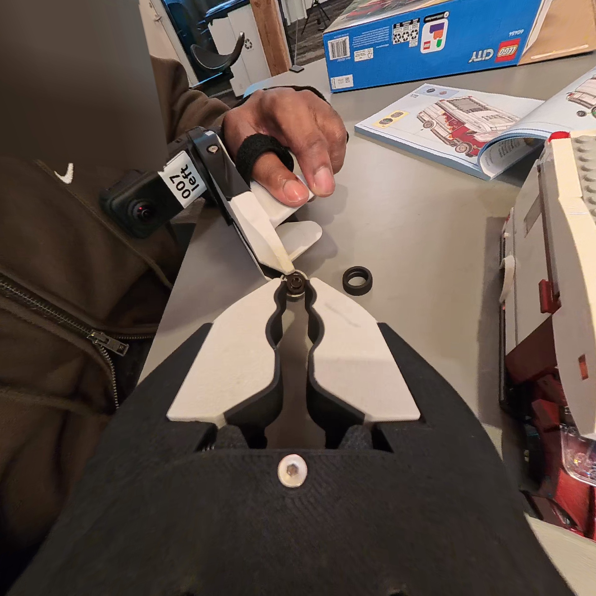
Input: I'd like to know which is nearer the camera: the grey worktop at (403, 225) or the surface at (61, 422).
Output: surface at (61, 422)
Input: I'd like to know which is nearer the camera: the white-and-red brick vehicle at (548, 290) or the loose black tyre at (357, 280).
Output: white-and-red brick vehicle
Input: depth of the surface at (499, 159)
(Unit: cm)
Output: 23.1
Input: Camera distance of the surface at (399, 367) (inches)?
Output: 3.0
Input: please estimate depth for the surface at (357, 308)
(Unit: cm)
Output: 10.3
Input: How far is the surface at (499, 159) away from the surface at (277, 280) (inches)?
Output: 10.0
